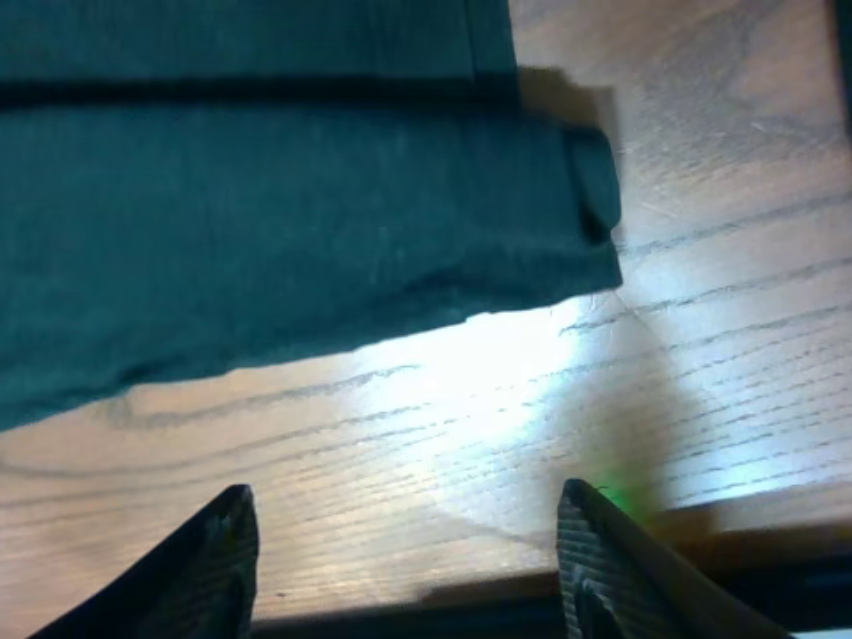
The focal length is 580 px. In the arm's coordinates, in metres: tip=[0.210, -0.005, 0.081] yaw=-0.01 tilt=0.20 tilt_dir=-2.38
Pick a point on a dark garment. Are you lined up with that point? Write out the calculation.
Dark garment: at (118, 231)
Where the gripper would land: (448, 273)
Error right in the picture ≈ -0.101 m
Error up in the picture ≈ 0.008 m
Picture right, in the arm's axes = (cos(yaw), sin(yaw)) = (cos(-0.01), sin(-0.01)) = (1.000, -0.010)
Picture up, in the arm's axes = (-sin(yaw), cos(yaw)) = (0.010, 1.000)
Move = error right × picture right + error up × picture up = -0.101 × (1.000, -0.010) + 0.008 × (0.010, 1.000) = (-0.101, 0.009) m
New position = tip + move = (0.210, -0.005) + (-0.101, 0.009) = (0.109, 0.004) m
Distance to move = √((-0.101)² + 0.009²) = 0.101 m
Lined up (within 0.02 m)? 0.101 ≥ 0.02, so no
